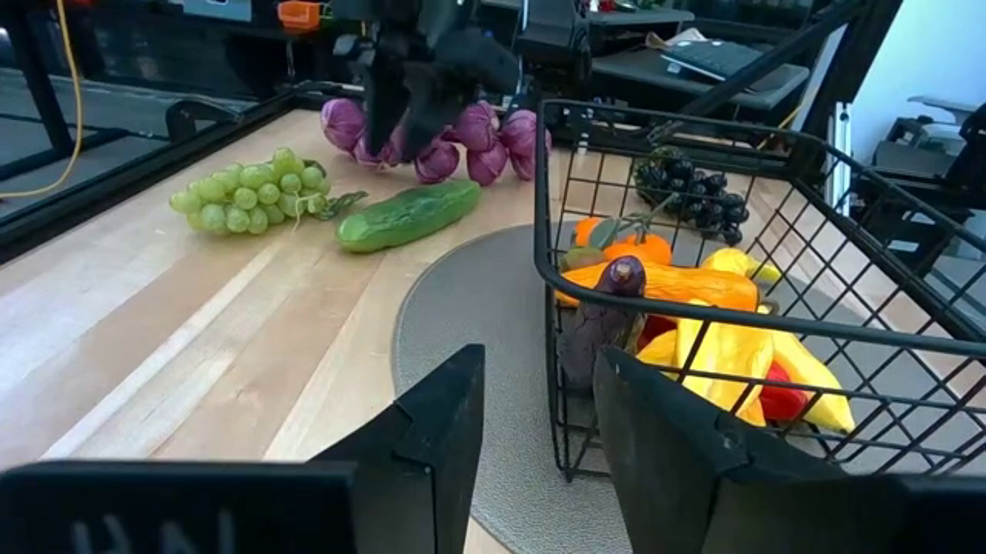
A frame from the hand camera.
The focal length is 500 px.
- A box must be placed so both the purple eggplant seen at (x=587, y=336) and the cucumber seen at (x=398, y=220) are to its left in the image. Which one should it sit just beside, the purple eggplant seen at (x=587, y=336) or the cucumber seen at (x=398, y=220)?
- the purple eggplant
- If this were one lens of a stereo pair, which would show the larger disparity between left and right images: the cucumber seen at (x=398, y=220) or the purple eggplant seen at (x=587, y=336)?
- the purple eggplant
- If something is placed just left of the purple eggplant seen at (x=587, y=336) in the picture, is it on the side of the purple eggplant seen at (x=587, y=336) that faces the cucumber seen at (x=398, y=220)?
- yes
